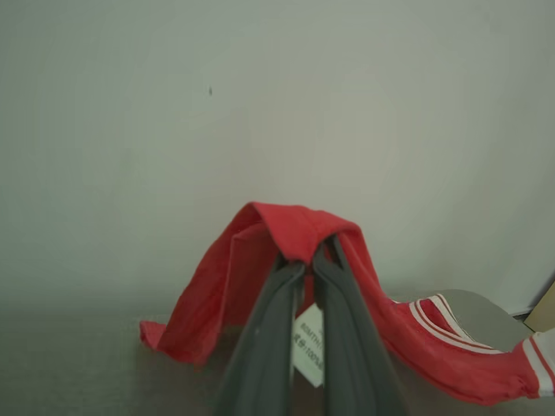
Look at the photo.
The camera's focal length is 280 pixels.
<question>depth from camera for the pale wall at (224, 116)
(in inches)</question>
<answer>~15.0 inches</answer>
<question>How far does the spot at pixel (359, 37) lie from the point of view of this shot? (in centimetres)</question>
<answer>~40.0 centimetres</answer>
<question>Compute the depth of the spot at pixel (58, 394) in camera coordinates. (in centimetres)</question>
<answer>~20.4 centimetres</answer>
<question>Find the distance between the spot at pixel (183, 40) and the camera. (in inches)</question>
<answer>~12.8 inches</answer>
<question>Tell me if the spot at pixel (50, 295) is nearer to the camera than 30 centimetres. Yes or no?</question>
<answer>no</answer>
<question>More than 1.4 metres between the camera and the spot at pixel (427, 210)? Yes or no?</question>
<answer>no</answer>
